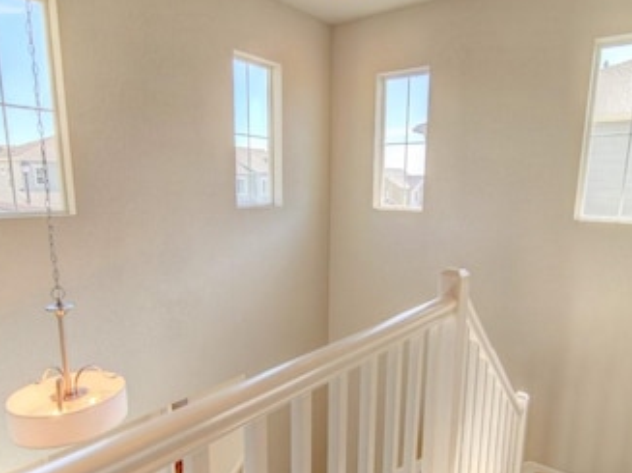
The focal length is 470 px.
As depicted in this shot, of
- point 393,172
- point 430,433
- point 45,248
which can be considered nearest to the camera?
point 430,433

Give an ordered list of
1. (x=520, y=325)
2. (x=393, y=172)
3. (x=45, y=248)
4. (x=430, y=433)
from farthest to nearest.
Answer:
(x=393, y=172), (x=520, y=325), (x=45, y=248), (x=430, y=433)

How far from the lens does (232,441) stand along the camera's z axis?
4486 mm

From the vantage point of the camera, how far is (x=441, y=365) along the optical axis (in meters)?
1.55

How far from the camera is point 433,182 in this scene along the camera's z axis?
414cm

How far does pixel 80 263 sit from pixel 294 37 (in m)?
2.69

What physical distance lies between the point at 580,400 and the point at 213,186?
331cm

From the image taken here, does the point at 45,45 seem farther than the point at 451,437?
Yes

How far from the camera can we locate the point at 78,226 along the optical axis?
310 centimetres

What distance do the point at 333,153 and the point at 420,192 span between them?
41.2 inches

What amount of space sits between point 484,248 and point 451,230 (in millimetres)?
329

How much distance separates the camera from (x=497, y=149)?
3.76 metres

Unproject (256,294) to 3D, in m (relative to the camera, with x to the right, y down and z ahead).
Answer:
(-0.53, 0.56, 4.32)

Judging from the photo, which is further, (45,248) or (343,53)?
(343,53)

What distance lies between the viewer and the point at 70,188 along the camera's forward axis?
306 cm

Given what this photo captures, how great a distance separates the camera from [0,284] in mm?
2794

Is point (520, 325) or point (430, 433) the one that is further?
point (520, 325)

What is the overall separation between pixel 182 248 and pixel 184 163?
0.63 metres

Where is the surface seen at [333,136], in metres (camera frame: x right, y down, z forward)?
(0.20, -0.96, 4.87)

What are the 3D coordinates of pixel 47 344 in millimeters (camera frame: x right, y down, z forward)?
(-1649, 695, 2967)

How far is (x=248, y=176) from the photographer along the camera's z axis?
14.0ft

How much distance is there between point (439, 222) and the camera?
4121mm

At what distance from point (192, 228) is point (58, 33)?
4.73 feet
